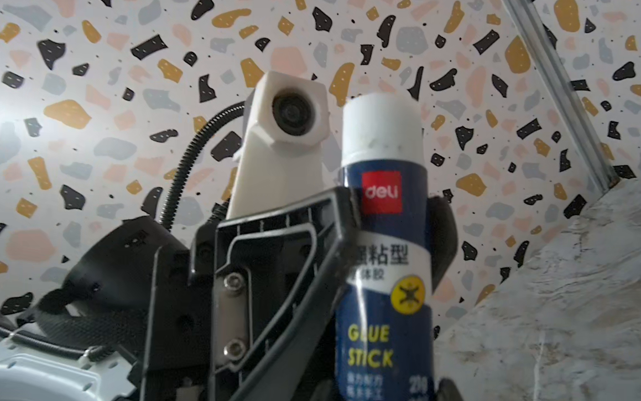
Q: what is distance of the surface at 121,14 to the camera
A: 67.2 cm
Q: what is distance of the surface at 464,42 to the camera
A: 67.3 cm
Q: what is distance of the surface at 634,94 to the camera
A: 53.9 cm
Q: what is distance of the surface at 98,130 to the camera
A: 68.9 cm
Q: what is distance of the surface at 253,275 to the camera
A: 13.7 cm
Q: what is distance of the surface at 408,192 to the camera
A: 9.2 cm
